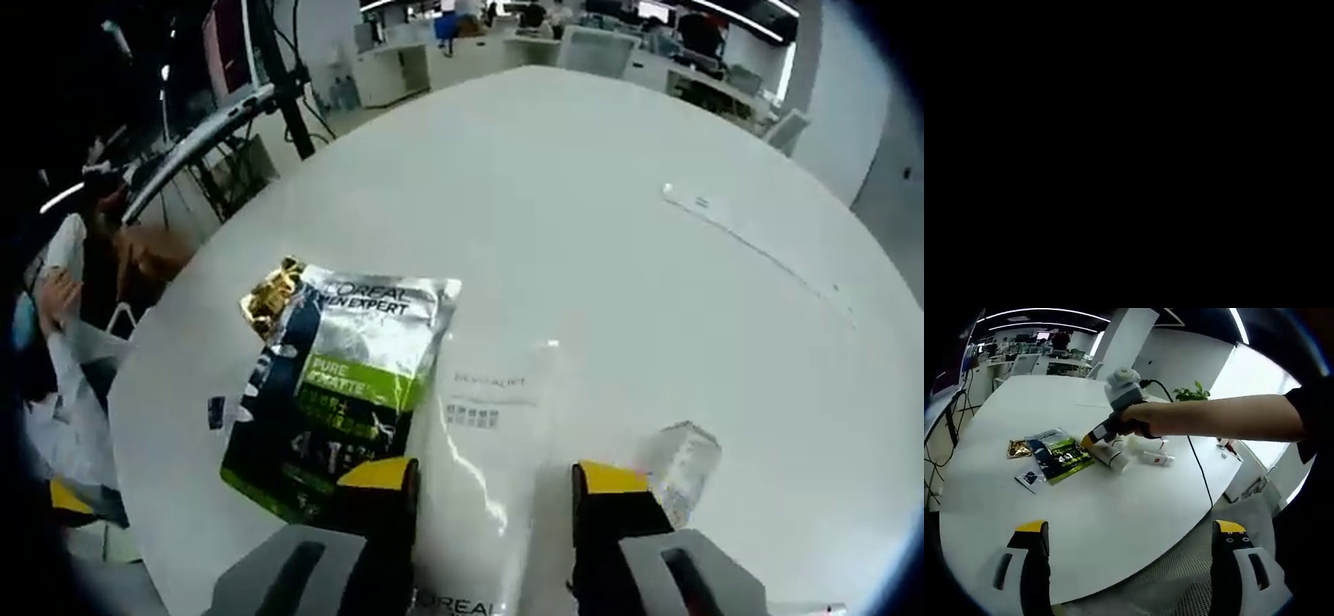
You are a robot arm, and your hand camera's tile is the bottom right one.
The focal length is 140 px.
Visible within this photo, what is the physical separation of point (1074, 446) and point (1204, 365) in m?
3.00

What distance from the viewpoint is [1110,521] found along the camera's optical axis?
21.7 centimetres

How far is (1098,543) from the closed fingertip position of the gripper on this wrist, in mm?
108

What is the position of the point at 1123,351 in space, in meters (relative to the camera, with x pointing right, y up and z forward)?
(-0.173, 2.370, 2.221)

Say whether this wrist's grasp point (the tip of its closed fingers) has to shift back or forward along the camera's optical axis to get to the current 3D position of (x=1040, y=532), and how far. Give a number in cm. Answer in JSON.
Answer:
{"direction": "back", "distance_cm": 5.0}

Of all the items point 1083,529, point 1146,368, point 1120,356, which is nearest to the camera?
point 1083,529

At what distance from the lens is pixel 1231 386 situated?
167.7 centimetres

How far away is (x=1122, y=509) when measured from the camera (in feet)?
0.81

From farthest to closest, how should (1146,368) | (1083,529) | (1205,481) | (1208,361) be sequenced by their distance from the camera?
1. (1146,368)
2. (1208,361)
3. (1205,481)
4. (1083,529)

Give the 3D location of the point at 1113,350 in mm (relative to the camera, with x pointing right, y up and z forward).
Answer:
(-368, 2317, 2113)

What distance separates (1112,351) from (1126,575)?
317.8 centimetres

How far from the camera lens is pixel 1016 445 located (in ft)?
0.76

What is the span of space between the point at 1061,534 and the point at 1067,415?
0.38 m

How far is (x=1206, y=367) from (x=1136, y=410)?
2905mm

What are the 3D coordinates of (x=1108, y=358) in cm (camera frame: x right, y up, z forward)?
(-47.7, 217.7, 220.2)

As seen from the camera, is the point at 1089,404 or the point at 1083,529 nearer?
the point at 1083,529

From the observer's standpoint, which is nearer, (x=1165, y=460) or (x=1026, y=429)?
(x=1026, y=429)

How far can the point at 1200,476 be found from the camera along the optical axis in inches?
18.45

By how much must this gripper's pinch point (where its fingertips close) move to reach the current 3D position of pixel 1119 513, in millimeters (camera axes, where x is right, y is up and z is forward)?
(-19, -46, 113)

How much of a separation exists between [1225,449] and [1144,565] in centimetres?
137.2

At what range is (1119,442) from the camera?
14.04 inches

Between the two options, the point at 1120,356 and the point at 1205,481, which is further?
the point at 1120,356

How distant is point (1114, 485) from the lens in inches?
11.19

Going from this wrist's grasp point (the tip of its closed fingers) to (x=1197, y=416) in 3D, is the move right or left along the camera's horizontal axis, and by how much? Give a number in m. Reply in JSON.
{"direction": "right", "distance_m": 0.112}

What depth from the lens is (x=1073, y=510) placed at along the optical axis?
205 mm

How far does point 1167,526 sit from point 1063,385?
84.6 cm

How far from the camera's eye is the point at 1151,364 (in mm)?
2875
